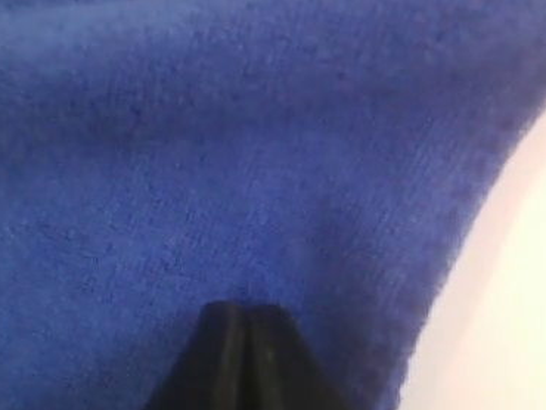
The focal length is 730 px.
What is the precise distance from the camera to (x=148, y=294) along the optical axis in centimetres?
11.8

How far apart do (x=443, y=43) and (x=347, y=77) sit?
16mm

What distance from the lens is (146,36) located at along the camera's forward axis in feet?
0.385

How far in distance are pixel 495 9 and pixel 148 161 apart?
60mm

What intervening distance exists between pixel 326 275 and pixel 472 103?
0.117ft

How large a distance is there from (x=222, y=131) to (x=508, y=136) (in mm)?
46

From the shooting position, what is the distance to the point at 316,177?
11.9cm

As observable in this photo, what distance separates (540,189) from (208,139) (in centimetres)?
5.4

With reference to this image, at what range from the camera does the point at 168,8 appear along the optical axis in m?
0.119

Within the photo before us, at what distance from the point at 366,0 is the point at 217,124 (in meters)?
0.031

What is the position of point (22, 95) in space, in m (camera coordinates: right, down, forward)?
(-0.041, -0.018, 0.119)

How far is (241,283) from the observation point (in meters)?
0.118

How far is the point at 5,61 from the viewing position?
118mm

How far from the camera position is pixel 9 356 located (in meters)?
0.118

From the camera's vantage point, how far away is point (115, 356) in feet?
0.386

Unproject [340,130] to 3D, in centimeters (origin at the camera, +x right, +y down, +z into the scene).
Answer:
(1.1, -1.2, 12.0)

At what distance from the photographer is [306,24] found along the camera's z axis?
4.53 inches

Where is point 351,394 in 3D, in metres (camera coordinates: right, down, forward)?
(0.012, 0.029, 0.114)
